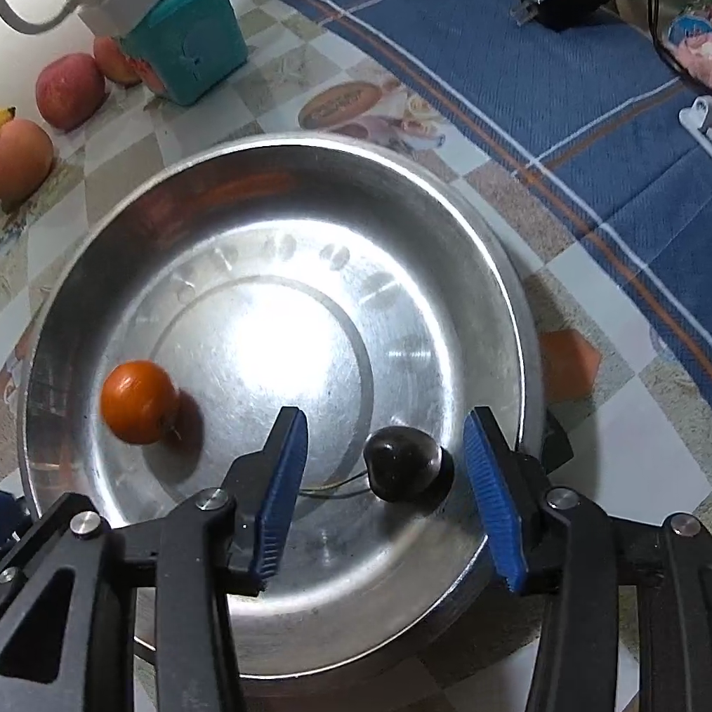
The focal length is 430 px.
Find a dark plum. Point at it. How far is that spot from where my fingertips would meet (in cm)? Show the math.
Where the fingertips would meet: at (385, 426), depth ≈ 12.9 cm
Dark plum: at (401, 463), depth ≈ 13.5 cm
Forward = object depth - fingertip depth = 13.5 - 12.9 = 0.6 cm
Right of the fingertips ≈ 0.5 cm
Down from the fingertips ≈ 1.4 cm
Total distance = sqrt(forward^2 + right^2 + down^2) = sqrt(0.6^2 + 0.5^2 + 1.4^2) = 1.6 cm
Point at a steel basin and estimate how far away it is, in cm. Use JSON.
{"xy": [517, 317], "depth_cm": 13.5}
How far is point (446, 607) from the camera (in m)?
0.102
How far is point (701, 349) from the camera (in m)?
0.147
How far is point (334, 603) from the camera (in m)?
0.130
